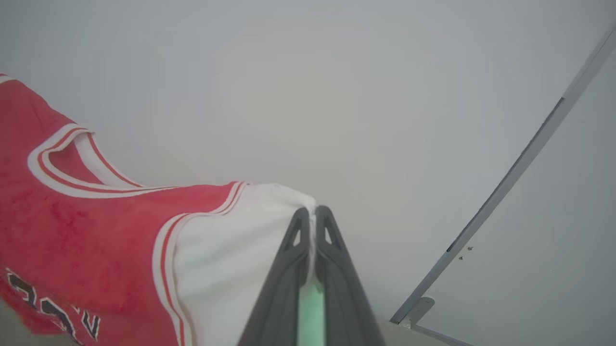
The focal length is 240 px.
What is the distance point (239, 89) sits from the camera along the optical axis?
45.7 cm

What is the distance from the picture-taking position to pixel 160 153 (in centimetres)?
56.3

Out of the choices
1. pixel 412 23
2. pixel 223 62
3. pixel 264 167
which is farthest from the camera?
pixel 264 167

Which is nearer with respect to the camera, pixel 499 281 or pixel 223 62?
pixel 223 62

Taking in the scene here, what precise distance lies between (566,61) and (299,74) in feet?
1.413

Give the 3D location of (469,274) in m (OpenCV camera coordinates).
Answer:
(0.417, 0.263, 0.604)

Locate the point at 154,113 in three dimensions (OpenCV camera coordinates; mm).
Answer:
(-331, -127, 513)

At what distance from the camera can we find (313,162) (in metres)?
0.499

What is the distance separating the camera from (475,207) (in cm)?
49.8

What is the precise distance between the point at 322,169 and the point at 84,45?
1.839 feet

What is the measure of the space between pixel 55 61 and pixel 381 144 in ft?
2.410

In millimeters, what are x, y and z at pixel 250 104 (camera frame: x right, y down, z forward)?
(-111, -132, 467)

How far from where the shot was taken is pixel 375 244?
0.575 m

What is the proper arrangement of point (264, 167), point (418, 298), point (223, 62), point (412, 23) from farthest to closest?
point (418, 298)
point (264, 167)
point (223, 62)
point (412, 23)

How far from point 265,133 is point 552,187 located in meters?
0.591

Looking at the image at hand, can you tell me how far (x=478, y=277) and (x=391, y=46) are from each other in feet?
1.995

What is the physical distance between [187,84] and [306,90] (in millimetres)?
239

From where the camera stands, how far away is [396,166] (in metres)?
0.472

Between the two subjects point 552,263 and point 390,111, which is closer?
point 390,111

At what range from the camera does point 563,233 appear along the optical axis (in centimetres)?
51.0

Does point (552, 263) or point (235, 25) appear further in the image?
point (552, 263)

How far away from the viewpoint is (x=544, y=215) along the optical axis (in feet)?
1.634

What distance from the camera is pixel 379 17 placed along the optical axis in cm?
37.6
